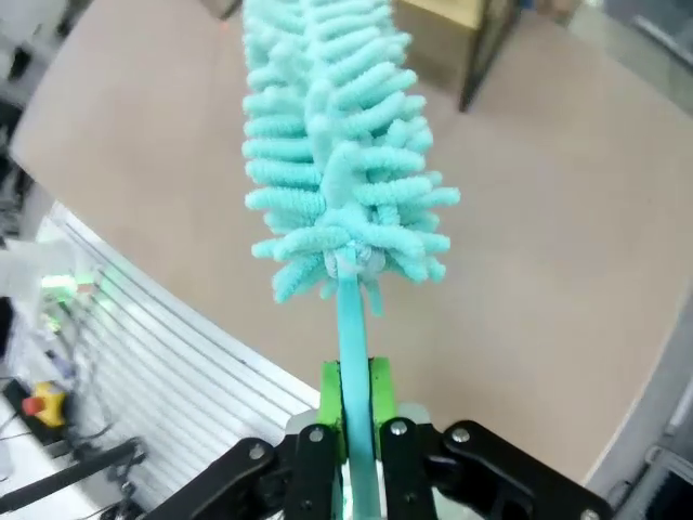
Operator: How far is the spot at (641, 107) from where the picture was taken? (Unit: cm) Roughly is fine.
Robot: 36 cm
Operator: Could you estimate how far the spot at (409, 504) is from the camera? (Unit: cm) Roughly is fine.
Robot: 8 cm
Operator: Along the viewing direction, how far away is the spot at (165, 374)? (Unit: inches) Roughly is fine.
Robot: 26 in
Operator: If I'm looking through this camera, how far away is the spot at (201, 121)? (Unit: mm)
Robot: 559 mm
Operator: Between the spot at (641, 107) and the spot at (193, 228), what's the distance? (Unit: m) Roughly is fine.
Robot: 0.64 m
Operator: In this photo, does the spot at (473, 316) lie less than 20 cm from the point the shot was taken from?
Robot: Nope
